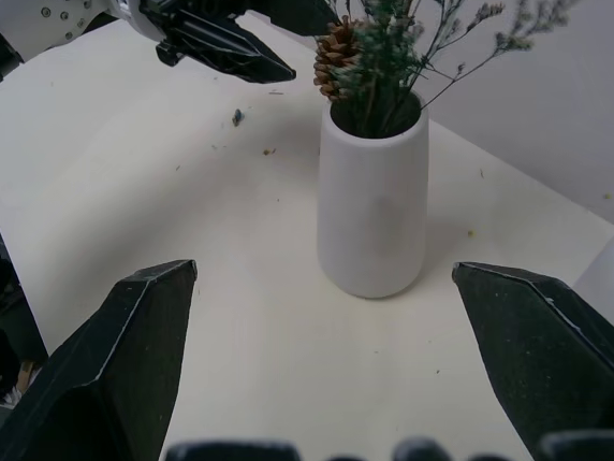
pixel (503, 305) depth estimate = 3.3 inches
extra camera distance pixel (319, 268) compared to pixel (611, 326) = 10.6 inches
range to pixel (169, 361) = 3.1 inches
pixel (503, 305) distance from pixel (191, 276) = 2.6 inches
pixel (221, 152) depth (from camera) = 16.7 inches
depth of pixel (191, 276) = 3.9 inches
